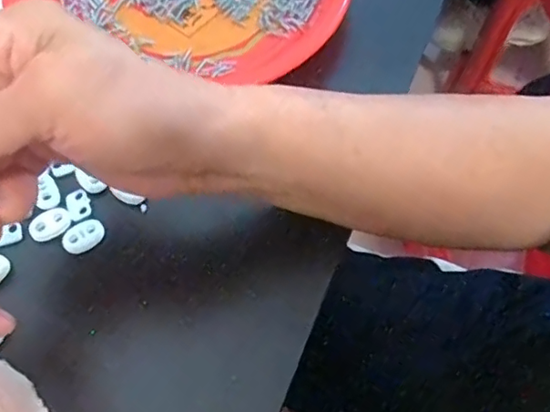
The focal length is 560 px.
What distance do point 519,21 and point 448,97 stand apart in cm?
97.9

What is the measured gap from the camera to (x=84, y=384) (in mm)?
272

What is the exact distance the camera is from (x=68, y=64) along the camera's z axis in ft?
0.66

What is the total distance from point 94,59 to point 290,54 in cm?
18.5

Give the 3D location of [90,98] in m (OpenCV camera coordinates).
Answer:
(-0.067, -0.039, 0.204)

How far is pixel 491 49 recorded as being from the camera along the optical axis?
1.23m

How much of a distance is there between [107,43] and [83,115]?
2.8cm

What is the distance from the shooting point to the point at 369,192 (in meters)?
0.27

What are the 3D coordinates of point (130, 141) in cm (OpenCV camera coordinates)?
(-5.5, -2.4, 21.3)

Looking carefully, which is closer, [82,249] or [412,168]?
[412,168]

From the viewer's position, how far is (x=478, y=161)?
28.1 centimetres

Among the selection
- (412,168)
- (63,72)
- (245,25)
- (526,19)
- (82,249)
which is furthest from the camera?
(526,19)

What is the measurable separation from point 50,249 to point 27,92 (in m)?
0.12

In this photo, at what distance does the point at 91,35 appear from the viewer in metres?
0.21

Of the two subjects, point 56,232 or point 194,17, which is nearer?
point 56,232

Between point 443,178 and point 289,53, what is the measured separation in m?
0.14

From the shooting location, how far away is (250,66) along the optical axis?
1.194 feet

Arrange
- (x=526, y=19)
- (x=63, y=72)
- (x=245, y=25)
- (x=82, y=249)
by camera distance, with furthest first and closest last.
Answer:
1. (x=526, y=19)
2. (x=245, y=25)
3. (x=82, y=249)
4. (x=63, y=72)

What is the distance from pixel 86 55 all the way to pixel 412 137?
15.1 cm

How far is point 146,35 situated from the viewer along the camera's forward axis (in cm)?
38.0

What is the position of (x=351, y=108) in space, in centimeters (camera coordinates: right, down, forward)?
(3.6, -4.6, 26.3)

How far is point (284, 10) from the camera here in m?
0.39
